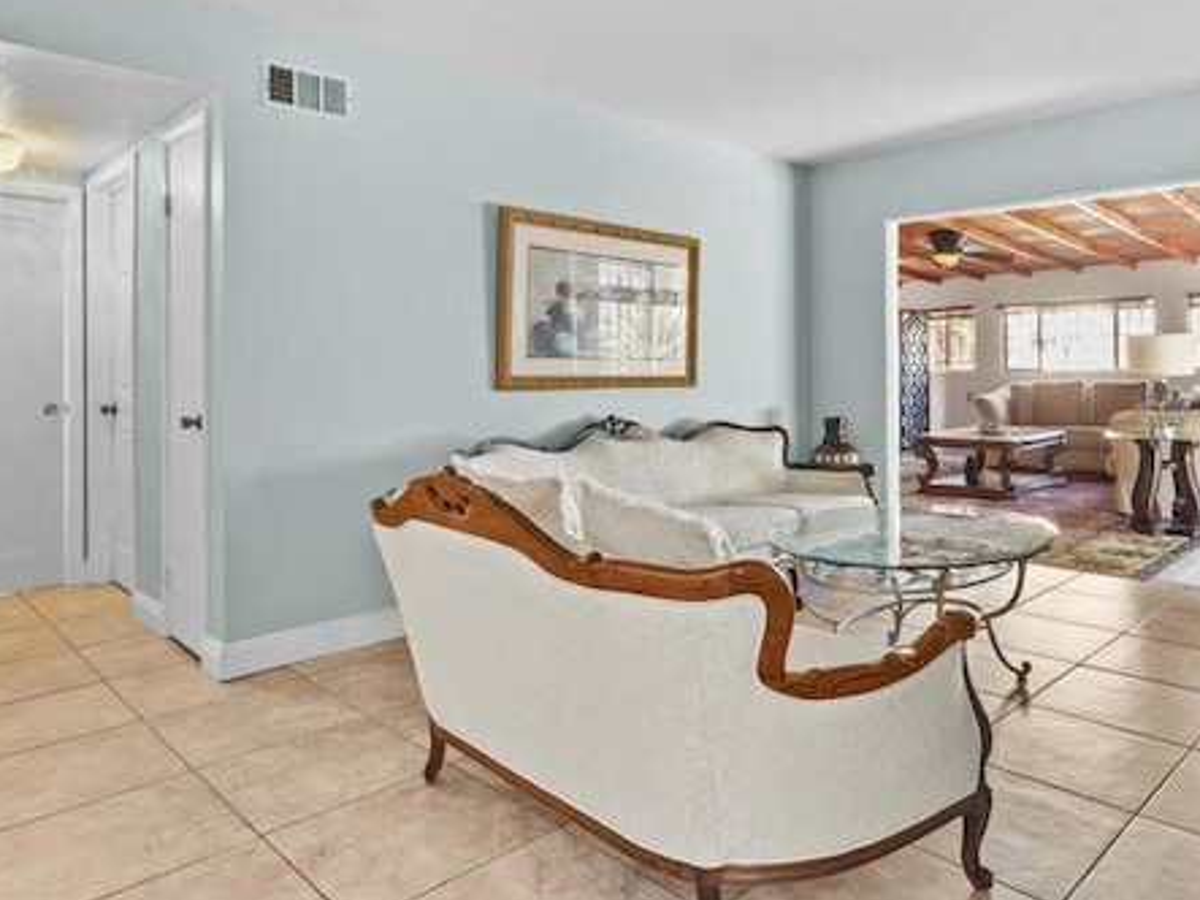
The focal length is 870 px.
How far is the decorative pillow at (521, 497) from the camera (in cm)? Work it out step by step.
Edge pixels: (455, 458), (589, 550)
Real size ≈ 39.7 cm
Size in pixels = √((589 − 455)² + (550 − 458)²) = 163 px
Distance = focal length × real size / size in pixels = 870 × 39.7 / 163 = 211.9 cm
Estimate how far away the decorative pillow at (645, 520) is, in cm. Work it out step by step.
Edge pixels: (578, 508), (735, 557)
Real size ≈ 39.3 cm
Size in pixels = √((735 − 578)² + (557 − 508)²) = 164 px
Distance = focal length × real size / size in pixels = 870 × 39.3 / 164 = 208.5 cm
